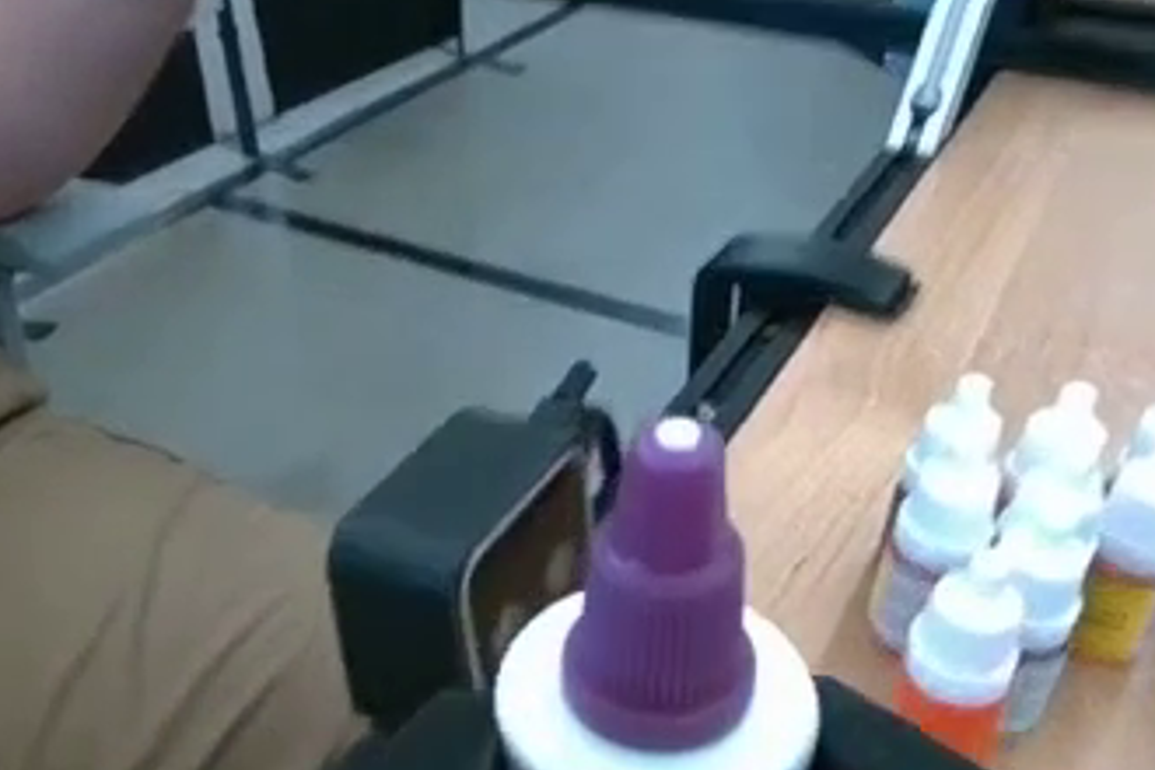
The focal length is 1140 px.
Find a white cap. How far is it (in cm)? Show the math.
Position in the image: (960, 656)
Endpoints: (955, 700), (975, 558)
Size in pixels = √((975 - 955)² + (700 - 558)²) = 143 px
Real size ≈ 2.4 cm
Distance from the camera = focal length × real size / size in pixels = 1140 × 2.4 / 143 = 19.1 cm
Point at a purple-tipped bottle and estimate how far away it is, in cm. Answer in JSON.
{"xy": [656, 694], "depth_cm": 8.7}
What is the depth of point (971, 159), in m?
0.42
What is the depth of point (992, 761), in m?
0.21
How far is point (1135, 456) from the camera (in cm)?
21.9
